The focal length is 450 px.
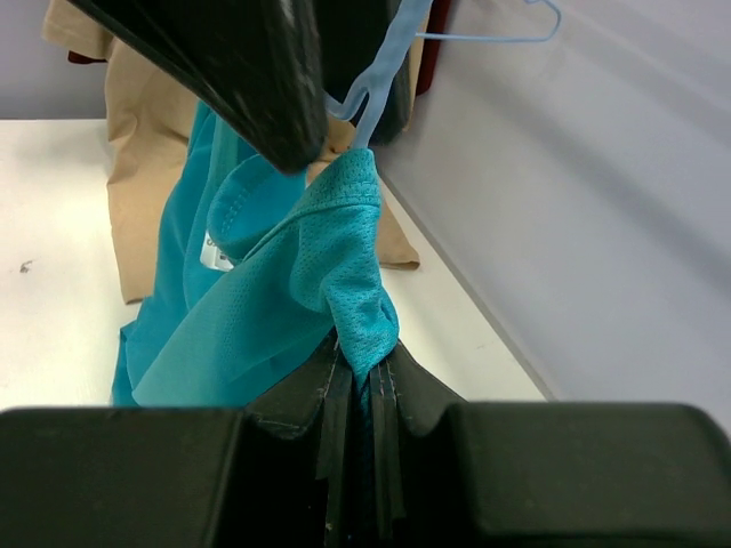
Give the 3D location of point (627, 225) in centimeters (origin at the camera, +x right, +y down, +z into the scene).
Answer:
(31.8, -5.6, 53.3)

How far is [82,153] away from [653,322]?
2.611 ft

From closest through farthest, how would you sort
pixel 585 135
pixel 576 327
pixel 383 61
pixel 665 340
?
pixel 383 61 → pixel 665 340 → pixel 585 135 → pixel 576 327

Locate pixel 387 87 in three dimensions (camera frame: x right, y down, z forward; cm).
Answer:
(0.7, -5.0, 12.2)

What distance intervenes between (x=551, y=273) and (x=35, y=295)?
642mm

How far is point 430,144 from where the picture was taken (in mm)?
784

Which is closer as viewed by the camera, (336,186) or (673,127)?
(336,186)

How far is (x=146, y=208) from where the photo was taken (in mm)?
615

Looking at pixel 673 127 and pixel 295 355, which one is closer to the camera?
pixel 295 355

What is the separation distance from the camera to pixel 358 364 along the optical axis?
105mm

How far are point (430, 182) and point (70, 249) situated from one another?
55.7cm

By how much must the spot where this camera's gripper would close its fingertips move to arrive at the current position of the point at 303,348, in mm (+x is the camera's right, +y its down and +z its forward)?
(-20, 5, 2)

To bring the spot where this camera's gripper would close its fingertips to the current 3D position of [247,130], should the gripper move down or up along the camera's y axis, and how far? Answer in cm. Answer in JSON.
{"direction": "up", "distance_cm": 5.3}

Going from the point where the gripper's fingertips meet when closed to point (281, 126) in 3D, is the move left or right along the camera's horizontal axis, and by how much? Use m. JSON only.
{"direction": "left", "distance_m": 0.018}

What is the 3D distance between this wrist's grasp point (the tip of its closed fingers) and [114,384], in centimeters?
40.2

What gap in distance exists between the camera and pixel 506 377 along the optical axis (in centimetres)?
63.3

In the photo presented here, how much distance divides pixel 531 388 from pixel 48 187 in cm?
71.3

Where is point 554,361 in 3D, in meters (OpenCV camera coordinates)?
(0.280, 0.130, 0.650)

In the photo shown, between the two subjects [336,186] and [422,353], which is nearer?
[336,186]

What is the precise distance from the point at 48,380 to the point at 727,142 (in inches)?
28.06

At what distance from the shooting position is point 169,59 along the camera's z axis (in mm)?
102

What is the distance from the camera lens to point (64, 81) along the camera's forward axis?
2.217 ft

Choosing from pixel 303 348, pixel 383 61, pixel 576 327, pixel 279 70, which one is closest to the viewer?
pixel 279 70

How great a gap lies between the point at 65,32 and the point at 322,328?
0.57 meters

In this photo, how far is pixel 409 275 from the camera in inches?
27.65

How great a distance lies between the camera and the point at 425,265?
2.398ft

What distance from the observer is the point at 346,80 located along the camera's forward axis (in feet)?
0.44
